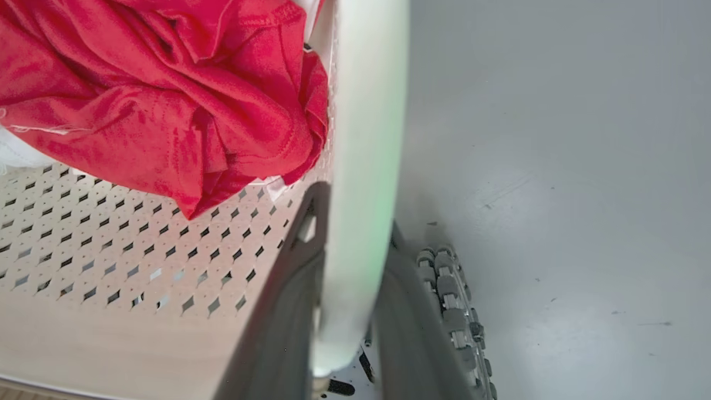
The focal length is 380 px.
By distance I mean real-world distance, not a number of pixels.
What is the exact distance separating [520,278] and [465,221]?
3.04 inches

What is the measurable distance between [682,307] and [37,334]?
1.597ft

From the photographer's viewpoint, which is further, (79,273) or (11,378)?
(79,273)

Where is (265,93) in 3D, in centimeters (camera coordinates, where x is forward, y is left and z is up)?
(18.2, 4.5, 5.3)

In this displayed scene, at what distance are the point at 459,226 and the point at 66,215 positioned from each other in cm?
30.8

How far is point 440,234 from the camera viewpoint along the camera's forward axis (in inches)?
14.51

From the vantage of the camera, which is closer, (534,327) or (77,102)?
(77,102)

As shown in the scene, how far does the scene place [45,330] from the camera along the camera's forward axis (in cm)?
15.2

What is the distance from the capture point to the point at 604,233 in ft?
1.178

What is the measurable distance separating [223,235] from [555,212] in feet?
0.988

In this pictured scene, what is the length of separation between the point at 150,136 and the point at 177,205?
51 millimetres

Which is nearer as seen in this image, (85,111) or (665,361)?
(85,111)

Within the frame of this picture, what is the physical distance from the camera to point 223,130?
183 mm

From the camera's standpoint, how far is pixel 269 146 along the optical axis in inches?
7.30

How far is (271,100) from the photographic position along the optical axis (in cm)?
17.7

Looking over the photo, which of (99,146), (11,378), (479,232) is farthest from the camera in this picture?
(479,232)

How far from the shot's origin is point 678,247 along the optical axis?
1.168ft

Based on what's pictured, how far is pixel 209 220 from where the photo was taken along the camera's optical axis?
0.211 metres

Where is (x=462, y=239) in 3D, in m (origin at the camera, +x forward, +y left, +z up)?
(0.366, -0.101, -0.037)

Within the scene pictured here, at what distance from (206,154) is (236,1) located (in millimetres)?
75

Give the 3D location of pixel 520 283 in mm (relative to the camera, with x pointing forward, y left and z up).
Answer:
(375, -158, -79)

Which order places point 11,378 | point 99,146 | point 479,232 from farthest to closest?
point 479,232 → point 99,146 → point 11,378

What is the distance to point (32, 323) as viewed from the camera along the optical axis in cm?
15.4
